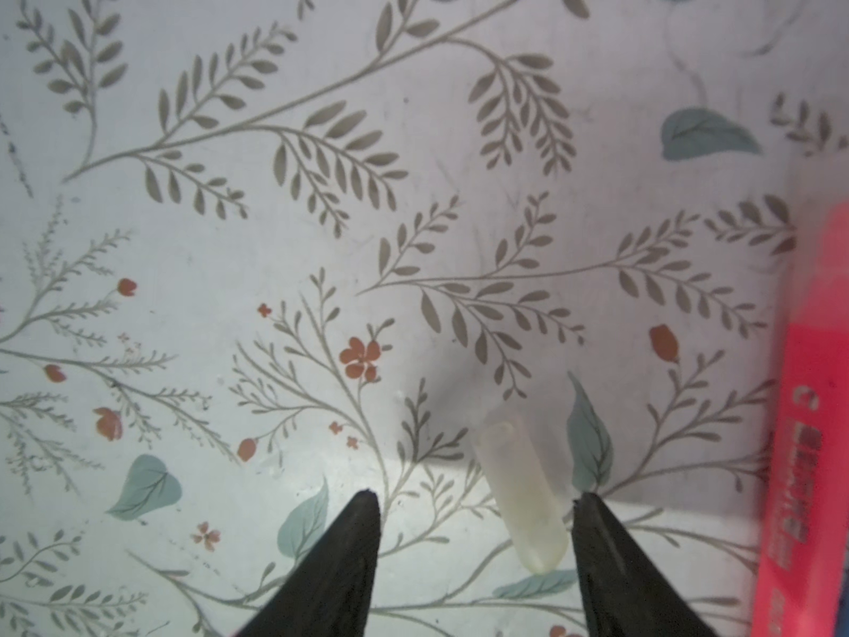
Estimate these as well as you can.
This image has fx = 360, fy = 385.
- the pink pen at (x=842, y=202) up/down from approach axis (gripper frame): up 7 centimetres
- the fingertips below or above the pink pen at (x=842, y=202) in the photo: below
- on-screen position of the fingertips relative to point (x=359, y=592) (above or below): above
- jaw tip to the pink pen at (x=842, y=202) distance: 11 centimetres
